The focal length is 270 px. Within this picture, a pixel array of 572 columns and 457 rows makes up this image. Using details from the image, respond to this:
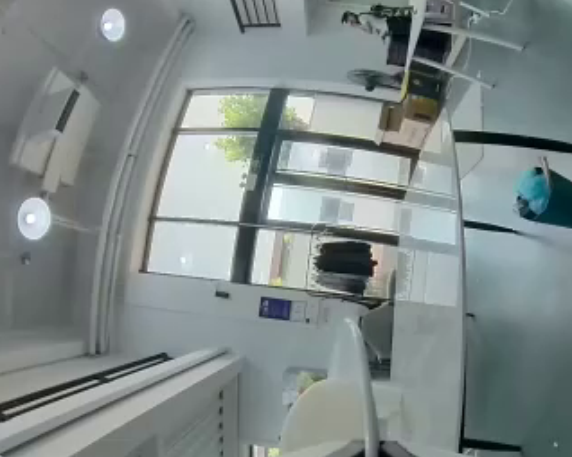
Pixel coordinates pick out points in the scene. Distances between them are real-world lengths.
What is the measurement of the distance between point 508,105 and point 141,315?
17.696ft

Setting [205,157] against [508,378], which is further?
[205,157]

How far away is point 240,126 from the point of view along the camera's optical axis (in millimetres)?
5205

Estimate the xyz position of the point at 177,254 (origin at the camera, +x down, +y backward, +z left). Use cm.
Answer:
(38.5, -488.0, 187.6)

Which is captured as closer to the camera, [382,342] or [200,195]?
[382,342]

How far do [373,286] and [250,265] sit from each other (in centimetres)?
197.4

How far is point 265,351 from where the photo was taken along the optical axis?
3.807m

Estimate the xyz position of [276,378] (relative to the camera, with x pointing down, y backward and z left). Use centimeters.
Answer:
(214.6, -367.3, 24.7)

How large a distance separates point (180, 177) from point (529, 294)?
17.759 ft

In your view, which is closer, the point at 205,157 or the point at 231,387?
the point at 231,387

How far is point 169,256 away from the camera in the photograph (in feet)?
16.099

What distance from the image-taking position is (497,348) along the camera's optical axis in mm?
1154

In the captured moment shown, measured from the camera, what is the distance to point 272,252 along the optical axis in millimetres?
4500

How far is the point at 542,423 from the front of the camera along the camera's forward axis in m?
0.617

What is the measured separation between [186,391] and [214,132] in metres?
4.348

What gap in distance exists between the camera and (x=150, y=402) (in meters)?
1.946

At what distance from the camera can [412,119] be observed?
364.6cm

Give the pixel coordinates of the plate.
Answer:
[369, 412]
